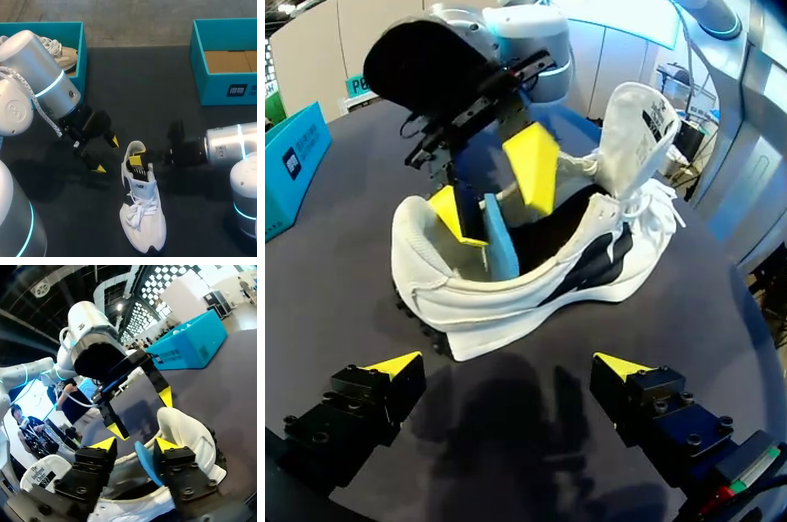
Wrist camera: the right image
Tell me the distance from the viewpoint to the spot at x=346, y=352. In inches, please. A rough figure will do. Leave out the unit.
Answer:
6
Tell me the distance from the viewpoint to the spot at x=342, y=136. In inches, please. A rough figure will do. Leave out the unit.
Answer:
17
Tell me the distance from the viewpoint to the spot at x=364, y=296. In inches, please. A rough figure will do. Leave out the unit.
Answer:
8
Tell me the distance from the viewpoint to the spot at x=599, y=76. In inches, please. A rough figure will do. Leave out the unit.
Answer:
69
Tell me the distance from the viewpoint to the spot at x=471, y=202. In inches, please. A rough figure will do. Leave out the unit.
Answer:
5
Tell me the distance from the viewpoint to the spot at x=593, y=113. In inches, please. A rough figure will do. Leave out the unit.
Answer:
85
